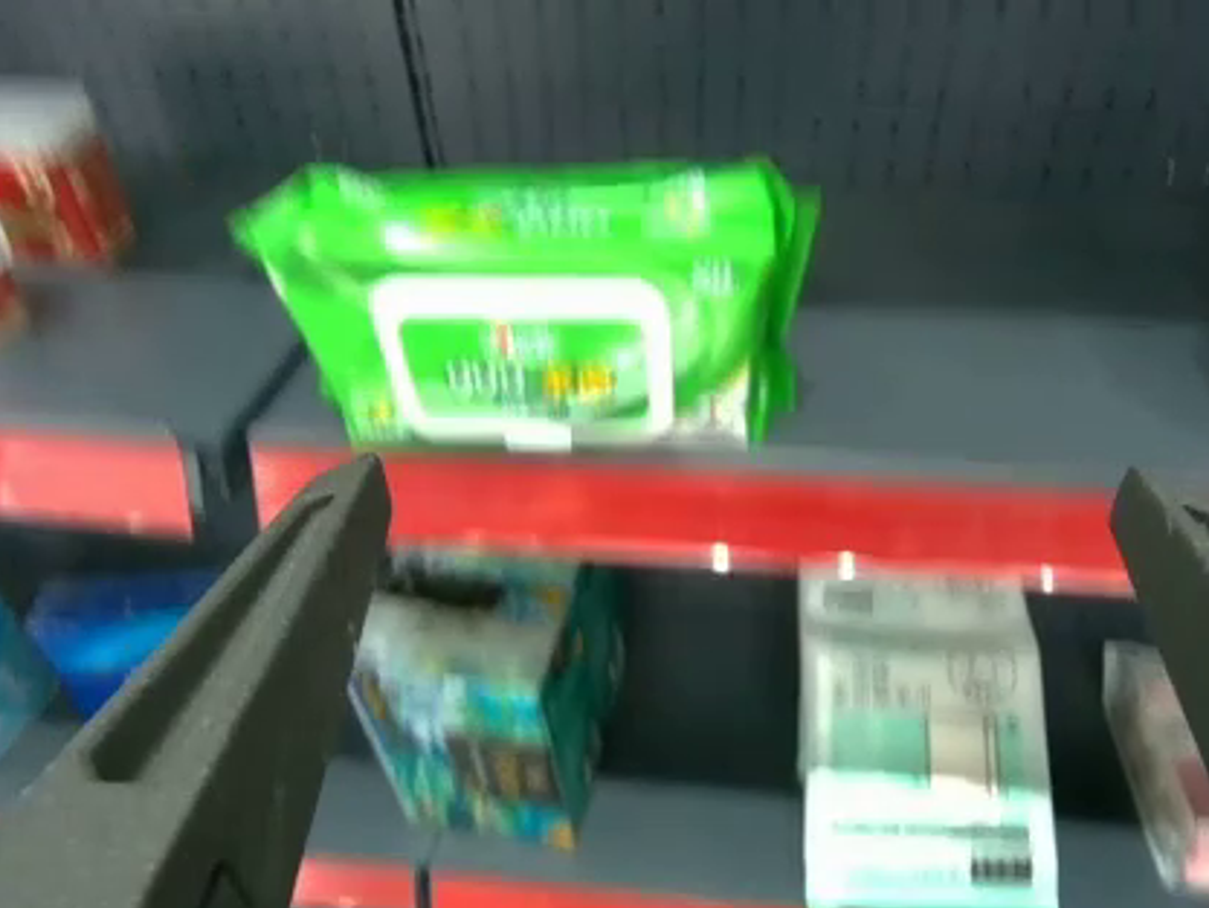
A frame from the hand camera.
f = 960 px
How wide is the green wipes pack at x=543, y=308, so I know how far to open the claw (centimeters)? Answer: 11.0 cm
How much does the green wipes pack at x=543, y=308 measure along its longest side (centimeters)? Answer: 19.3 cm
